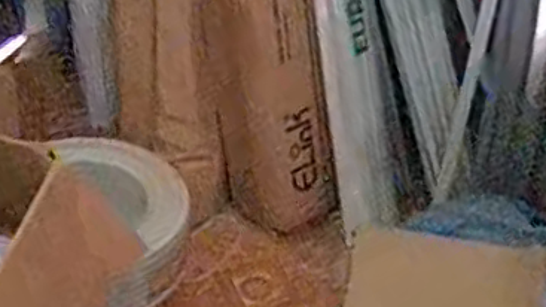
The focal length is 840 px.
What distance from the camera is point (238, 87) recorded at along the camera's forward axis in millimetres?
2143

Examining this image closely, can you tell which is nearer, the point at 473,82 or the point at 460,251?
the point at 460,251

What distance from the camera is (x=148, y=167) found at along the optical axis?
181.4 cm

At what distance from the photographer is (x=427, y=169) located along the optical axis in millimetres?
2037

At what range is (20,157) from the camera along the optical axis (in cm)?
127.1

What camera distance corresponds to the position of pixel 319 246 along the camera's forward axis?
6.912 feet

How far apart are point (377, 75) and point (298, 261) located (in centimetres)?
49.6

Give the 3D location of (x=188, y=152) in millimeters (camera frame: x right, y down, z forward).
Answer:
(-221, -2, 2167)

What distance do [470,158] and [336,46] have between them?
415 mm

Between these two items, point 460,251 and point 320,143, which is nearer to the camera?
point 460,251

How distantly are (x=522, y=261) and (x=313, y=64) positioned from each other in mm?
723

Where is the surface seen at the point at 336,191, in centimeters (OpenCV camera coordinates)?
(15.9, 9.6, 212.4)

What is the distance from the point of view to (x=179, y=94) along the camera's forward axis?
7.224 feet

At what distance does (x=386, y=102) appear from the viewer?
2.090 metres

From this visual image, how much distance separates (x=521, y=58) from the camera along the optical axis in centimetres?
197.0

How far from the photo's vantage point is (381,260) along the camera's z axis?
1.821m

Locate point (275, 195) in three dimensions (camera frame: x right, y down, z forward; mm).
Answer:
(6, 108, 2128)

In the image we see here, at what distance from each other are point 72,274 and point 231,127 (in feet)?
3.207

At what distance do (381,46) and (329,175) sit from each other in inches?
13.24

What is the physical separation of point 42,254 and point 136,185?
0.655m
